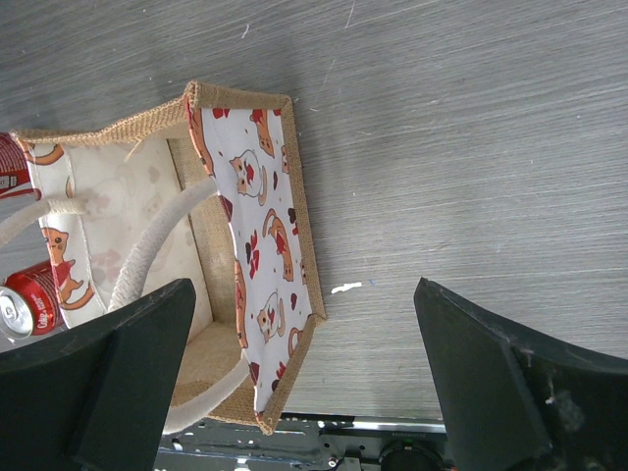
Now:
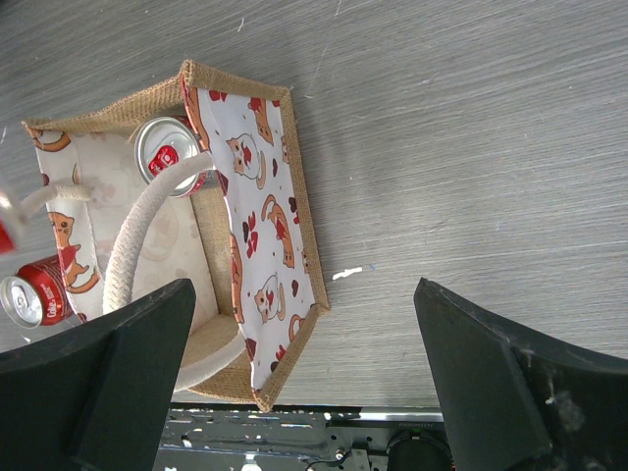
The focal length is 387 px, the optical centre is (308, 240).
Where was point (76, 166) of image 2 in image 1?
[69, 178]
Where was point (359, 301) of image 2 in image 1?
[357, 315]
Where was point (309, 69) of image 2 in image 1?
[315, 81]
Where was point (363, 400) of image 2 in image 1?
[357, 410]
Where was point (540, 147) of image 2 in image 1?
[545, 173]
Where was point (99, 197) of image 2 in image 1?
[93, 209]
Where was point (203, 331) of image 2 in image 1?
[199, 341]
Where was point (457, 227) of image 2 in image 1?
[459, 247]
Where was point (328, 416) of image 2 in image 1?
[321, 424]
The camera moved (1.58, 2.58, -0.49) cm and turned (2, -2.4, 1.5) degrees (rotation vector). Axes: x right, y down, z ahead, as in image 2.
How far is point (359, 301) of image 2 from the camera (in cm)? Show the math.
Same point in image 1: (357, 315)
Lens distortion: small
Without the rotation = (357, 315) rotated by (-2, 2.4, -1.5) degrees = (376, 328)
Shift in y = 328 − 301 = 27 px
Pixels from centre = 328 − 240 = 88 px
Depth = (focal length × move down − pixels from centre × move ahead) / shift = (387 × 2.58 − 88 × (-0.49)) / 27 = (998.46 − (-43.12)) / 27 = 1041.58 / 27 = 38.6 cm
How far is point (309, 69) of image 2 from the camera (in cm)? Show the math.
Same point in image 1: (315, 81)
Lens distortion: small
Without the rotation = (315, 81) rotated by (-2, 2.4, -1.5) degrees = (327, 96)
Shift in y = 96 − 69 = 27 px
Pixels from centre = 96 − 240 = -144 px
Depth = (focal length × move down − pixels from centre × move ahead) / shift = (387 × 2.58 − (-144) × (-0.49)) / 27 = (998.46 − 70.56) / 27 = 927.9 / 27 = 34.4 cm
